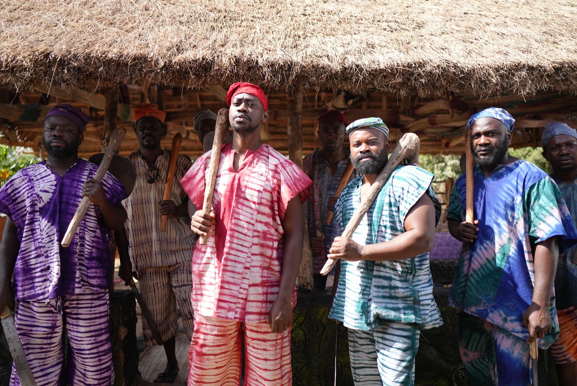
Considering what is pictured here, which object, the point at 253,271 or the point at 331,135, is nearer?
the point at 253,271

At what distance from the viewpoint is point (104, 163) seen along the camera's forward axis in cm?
273

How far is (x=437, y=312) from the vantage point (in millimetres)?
2363

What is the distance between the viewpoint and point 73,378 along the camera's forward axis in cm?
266

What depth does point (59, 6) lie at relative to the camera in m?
3.55

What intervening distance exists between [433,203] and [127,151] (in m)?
6.69

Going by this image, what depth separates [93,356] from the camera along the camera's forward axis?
8.64ft

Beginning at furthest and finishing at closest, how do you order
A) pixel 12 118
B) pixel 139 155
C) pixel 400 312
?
pixel 12 118
pixel 139 155
pixel 400 312

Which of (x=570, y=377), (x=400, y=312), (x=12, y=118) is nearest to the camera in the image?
(x=400, y=312)

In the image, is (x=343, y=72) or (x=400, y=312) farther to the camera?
(x=343, y=72)

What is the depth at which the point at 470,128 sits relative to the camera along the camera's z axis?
2658 millimetres

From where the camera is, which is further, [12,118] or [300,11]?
[12,118]

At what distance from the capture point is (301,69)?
3.00 metres

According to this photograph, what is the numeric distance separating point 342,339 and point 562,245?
162 centimetres

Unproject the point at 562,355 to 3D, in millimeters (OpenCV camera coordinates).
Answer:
(1821, 1075, 2840)

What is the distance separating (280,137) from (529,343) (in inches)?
213

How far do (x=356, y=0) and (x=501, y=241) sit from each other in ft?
8.57

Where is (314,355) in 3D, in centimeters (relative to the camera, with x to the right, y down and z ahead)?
(20, 124, 326)

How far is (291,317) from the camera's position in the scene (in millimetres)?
2303

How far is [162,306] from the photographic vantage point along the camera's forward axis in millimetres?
3387

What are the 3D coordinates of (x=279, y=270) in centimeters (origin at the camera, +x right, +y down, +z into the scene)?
(-5, 43, 239)

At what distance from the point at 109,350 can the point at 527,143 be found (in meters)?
6.49

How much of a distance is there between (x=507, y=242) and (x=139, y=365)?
3.32m
